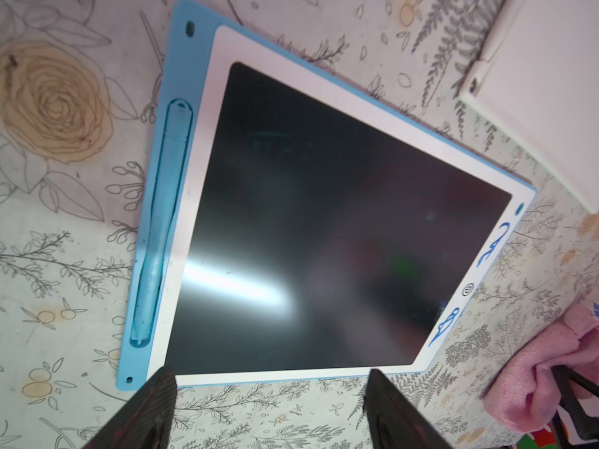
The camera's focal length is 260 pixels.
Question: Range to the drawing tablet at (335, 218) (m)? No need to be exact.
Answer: 0.16 meters

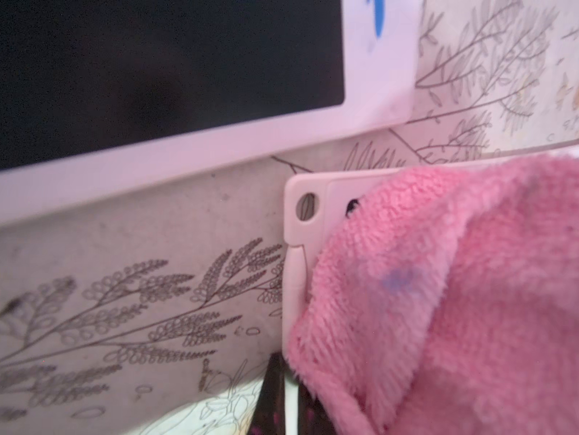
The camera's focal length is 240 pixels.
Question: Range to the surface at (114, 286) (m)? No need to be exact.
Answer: 0.05 meters

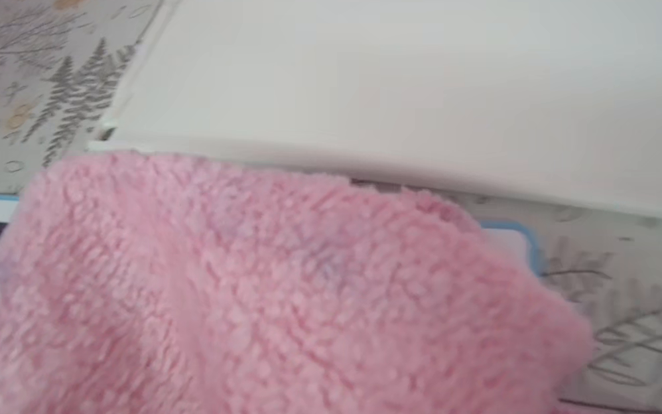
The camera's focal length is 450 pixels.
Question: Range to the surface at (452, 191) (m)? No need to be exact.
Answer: 0.12 meters

